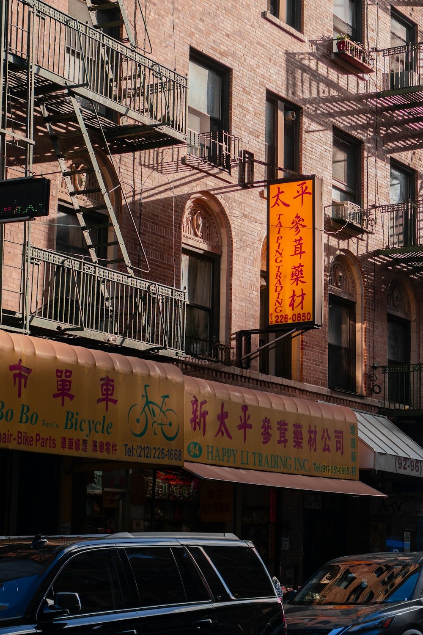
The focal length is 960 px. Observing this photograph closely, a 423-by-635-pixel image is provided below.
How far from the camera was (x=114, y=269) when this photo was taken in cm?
1534

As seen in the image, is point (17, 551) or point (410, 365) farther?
point (410, 365)

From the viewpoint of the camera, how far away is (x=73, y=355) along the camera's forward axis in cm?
1227

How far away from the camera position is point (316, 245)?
16.8 metres

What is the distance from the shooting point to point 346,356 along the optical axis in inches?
842

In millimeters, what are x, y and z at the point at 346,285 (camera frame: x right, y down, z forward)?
(3008, -704, 21438)

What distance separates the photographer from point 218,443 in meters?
14.8

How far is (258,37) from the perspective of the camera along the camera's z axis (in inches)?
758

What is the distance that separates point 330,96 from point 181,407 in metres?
10.1

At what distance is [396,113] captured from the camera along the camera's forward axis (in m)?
23.5

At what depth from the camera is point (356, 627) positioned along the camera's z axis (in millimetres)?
9664

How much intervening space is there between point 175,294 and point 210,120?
4.68 m

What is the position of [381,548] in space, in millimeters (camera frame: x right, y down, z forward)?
(3798, 5157, 21422)

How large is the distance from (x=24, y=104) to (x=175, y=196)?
11.6 ft

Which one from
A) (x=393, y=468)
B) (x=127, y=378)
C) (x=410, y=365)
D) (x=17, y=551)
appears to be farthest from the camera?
(x=410, y=365)

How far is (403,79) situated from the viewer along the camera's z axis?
2339cm

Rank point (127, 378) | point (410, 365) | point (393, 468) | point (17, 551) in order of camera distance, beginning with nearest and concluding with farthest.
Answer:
point (17, 551)
point (127, 378)
point (393, 468)
point (410, 365)

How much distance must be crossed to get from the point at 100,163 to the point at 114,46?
184 cm

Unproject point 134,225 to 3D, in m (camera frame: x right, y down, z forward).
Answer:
(-1.25, -1.48, 15.56)

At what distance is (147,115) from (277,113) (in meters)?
5.22

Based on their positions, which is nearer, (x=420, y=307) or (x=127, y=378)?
(x=127, y=378)

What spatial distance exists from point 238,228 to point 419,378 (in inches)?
279

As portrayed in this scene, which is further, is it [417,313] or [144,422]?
[417,313]
